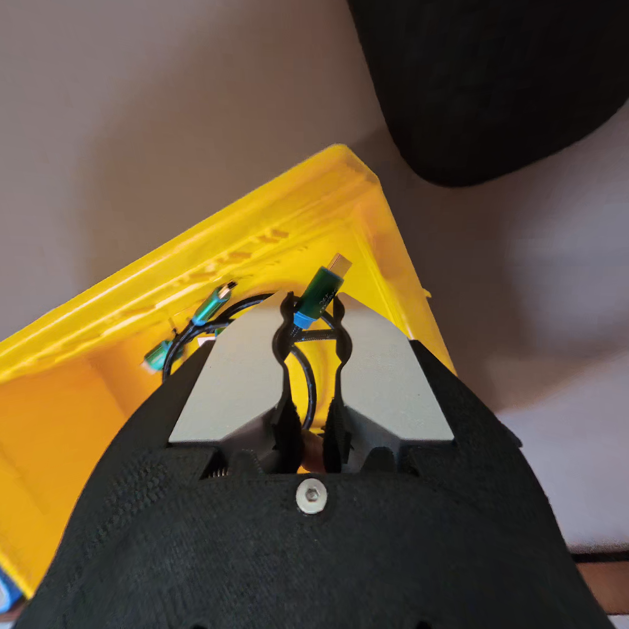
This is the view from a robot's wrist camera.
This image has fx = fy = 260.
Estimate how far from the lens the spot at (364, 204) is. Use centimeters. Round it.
It's about 13 centimeters away.

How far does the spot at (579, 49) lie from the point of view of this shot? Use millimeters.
The camera is 127 millimeters from the spot at (579, 49).

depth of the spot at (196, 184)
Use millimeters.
About 190 millimeters from the camera.

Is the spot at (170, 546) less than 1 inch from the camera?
nope

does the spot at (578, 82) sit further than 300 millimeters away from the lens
nope

